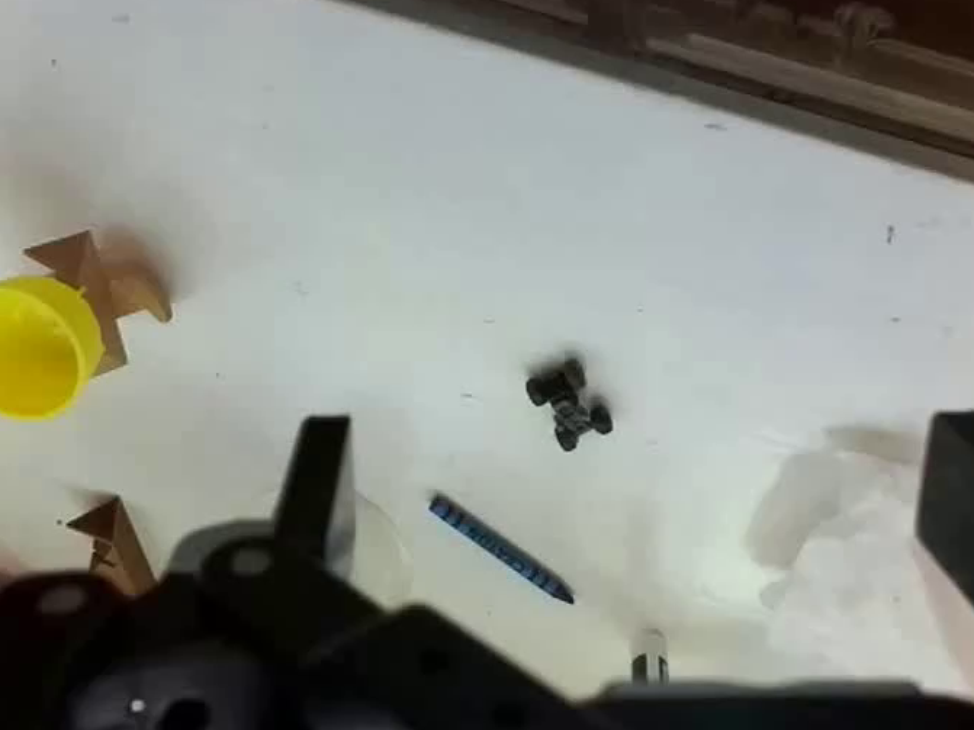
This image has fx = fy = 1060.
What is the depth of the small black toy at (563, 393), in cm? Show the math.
Physical size ≈ 3.5 cm
Edges: (546, 363), (586, 433)
Apparent size = √((586 - 546)² + (433 - 363)²) = 81 px
Distance = focal length × physical size / apparent size = 1060 × 3.5 / 81 = 45.8 cm
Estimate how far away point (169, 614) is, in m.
0.113
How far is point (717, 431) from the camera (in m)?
0.477
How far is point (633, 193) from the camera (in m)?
0.443
